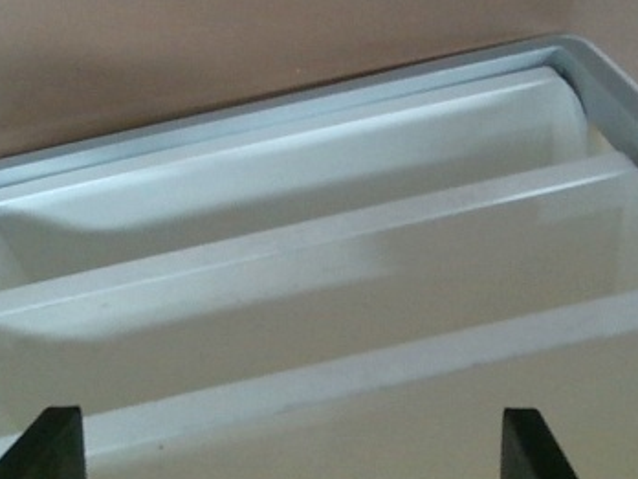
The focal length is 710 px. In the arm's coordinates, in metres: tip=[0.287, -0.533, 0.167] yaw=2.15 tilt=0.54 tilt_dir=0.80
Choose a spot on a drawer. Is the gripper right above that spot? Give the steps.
Drawer: at (351, 375)
Spot straight below the gripper: (257, 101)
Gap right in the picture ≈ 0.018 m
Gap up in the picture ≈ -0.006 m
Picture right, in the arm's axes = (cos(yaw), sin(yaw)) = (cos(2.15), sin(2.15)) = (-0.547, 0.837)
Picture up, in the arm's axes = (-sin(yaw), cos(yaw)) = (-0.837, -0.547)
Move = gap right × picture right + gap up × picture up = 0.018 × (-0.547, 0.837) + (-0.006) × (-0.837, -0.547) = (-0.005, 0.018) m
Target = tip + move = (0.287, -0.533) + (-0.005, 0.018) = (0.282, -0.515) m
Distance to move = √((-0.005)² + 0.018²) = 0.019 m
Lined up (within 0.02 m)? 0.019 < 0.02, so yes
